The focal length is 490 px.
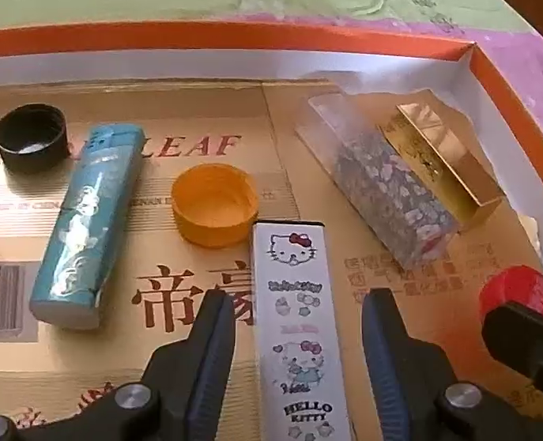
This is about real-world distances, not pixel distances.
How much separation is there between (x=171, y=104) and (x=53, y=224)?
78 millimetres

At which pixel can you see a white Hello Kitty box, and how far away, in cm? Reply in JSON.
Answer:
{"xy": [301, 337], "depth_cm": 13.9}

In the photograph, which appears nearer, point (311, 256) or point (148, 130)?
point (311, 256)

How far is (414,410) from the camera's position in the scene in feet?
0.255

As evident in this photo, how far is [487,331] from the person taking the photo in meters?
0.134

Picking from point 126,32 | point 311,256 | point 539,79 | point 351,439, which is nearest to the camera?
point 351,439

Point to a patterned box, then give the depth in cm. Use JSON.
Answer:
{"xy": [390, 195], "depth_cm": 16.7}

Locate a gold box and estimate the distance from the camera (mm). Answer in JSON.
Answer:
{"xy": [446, 160], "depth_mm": 188}

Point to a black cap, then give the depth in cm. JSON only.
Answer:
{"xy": [31, 140], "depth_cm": 17.6}

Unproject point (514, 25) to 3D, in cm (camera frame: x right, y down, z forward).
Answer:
(19.9, -15.7, 33.8)

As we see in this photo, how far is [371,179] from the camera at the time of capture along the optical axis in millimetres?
172

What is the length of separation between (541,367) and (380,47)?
16.8cm

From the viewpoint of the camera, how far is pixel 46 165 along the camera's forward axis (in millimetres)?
173

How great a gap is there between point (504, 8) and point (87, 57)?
0.345 meters

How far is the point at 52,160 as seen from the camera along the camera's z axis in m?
0.173

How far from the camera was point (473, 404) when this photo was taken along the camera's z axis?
0.249 ft

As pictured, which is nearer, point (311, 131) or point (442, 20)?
point (311, 131)

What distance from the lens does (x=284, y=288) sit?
0.147 m

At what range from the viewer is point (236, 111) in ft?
0.687

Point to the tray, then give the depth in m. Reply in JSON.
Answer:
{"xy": [181, 47], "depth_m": 0.202}

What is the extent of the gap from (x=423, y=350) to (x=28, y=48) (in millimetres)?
194

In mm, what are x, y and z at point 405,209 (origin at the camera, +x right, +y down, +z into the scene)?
(46, -4, 164)

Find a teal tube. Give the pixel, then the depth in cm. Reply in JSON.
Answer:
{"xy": [86, 235], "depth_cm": 14.3}
